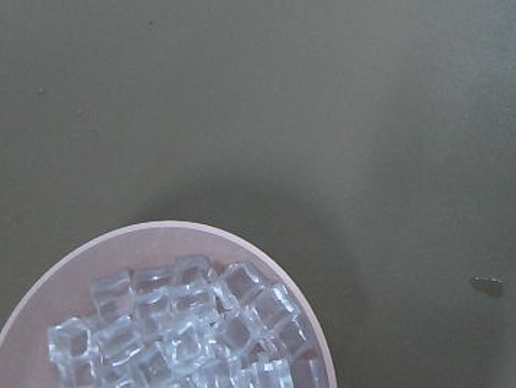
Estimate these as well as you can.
### The ice @ column 110, row 293 width, in mm?
23

### Find the depth of the ice @ column 110, row 293. (Unit: mm)
408

